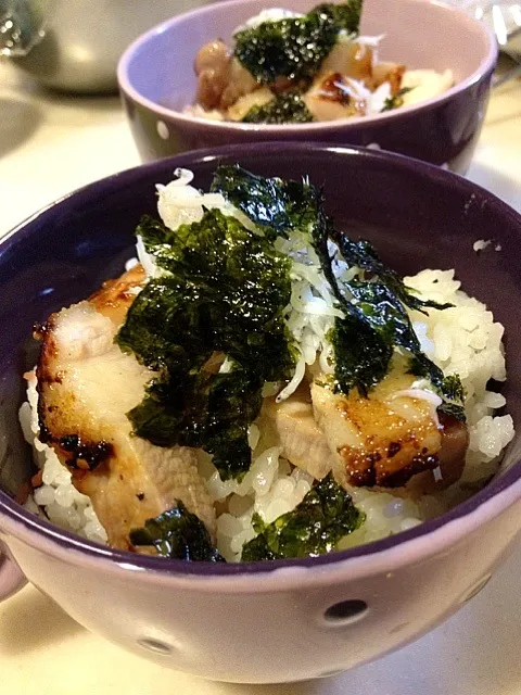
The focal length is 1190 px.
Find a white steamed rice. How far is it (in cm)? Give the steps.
Position in the image: (310, 327)
Edges: (37, 462), (502, 357)
Apparent size = sqrt((502 - 37)^2 + (462 - 357)^2) = 477 px
Actual size ≈ 9.9 cm
Distance from the camera = focal length * actual size / apparent size = 1190 * 9.9 / 477 = 24.7 cm
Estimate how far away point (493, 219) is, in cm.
26.4
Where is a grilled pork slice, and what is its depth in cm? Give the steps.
Position in the image: (104, 422)
Edges: (70, 307), (145, 518)
Apparent size = sqrt((145 - 70)^2 + (518 - 307)^2) = 224 px
Actual size ≈ 4.5 cm
Distance from the camera = focal length * actual size / apparent size = 1190 * 4.5 / 224 = 23.9 cm
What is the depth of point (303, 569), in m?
0.193
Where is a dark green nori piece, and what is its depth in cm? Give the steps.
Position in the image: (203, 325)
Edges: (216, 210), (220, 475)
Apparent size = sqrt((220 - 216)^2 + (475 - 210)^2) = 265 px
Actual size ≈ 5.4 cm
Distance from the camera = focal length * actual size / apparent size = 1190 * 5.4 / 265 = 24.2 cm
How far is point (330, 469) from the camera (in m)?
0.238
